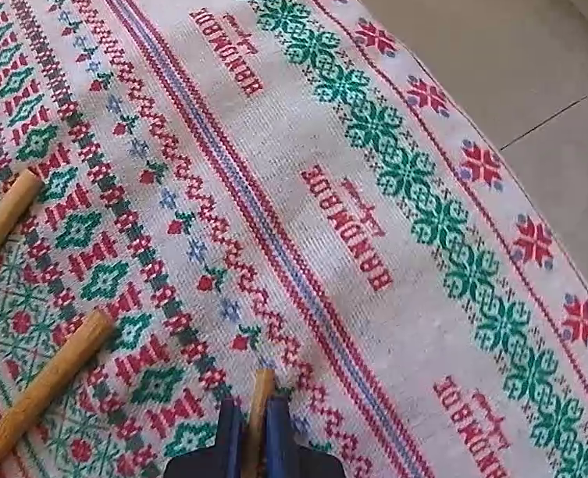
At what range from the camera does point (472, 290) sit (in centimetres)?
12.3

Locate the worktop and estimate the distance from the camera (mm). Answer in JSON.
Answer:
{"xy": [341, 251], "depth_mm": 126}

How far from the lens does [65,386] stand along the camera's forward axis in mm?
118

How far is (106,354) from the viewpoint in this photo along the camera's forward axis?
120 mm

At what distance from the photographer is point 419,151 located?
0.133m

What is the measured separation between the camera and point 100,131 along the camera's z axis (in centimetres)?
13.5

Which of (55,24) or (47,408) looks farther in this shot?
(55,24)

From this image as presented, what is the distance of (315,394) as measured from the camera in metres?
0.117

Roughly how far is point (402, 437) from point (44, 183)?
125 mm

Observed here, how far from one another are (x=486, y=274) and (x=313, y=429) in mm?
62

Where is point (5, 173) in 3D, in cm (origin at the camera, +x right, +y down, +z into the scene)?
(-9.0, -2.3, 13.3)

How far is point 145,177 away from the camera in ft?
0.433

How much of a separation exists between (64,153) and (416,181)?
10.4 cm

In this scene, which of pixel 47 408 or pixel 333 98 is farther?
pixel 333 98

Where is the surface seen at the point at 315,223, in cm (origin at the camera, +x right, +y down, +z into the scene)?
(0.6, -0.4, 12.8)

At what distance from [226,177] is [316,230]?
1.13 inches

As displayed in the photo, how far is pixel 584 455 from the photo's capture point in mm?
110
